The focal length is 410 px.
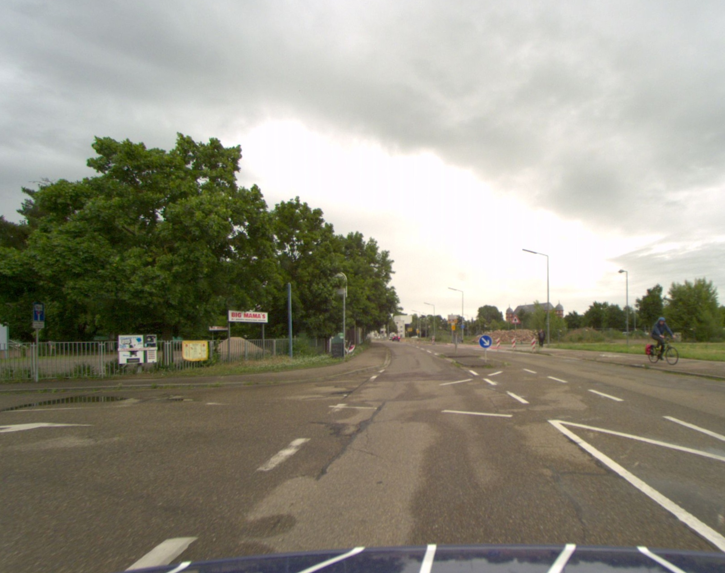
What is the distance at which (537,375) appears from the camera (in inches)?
556

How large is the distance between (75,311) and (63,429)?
433 inches

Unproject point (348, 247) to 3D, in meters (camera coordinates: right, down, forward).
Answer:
(-1.16, -4.41, 51.09)

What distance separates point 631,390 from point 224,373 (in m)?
14.7

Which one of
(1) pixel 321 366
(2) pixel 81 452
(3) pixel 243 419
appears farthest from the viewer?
(1) pixel 321 366

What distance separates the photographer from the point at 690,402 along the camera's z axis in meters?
7.75

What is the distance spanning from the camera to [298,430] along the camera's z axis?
292 inches

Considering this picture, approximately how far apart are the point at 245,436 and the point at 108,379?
11.3 metres

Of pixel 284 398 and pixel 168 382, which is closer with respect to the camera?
pixel 284 398

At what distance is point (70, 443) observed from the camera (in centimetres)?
741

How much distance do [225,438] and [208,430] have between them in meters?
0.83

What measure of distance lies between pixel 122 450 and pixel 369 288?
29178 mm

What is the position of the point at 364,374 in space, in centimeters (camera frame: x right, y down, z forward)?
(20, 368, 1696)

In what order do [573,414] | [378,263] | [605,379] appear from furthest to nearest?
1. [378,263]
2. [605,379]
3. [573,414]

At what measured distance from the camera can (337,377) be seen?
629 inches

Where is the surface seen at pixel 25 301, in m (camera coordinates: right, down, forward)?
(-11.02, 0.67, 15.99)

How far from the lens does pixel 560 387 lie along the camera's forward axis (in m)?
10.9

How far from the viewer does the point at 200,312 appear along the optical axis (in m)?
17.7

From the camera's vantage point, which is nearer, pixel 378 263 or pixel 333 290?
pixel 333 290

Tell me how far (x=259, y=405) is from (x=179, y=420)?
1935 mm

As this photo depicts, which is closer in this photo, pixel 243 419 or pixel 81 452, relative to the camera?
pixel 81 452

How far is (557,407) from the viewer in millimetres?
8088

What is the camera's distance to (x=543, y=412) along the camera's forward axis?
7.63m
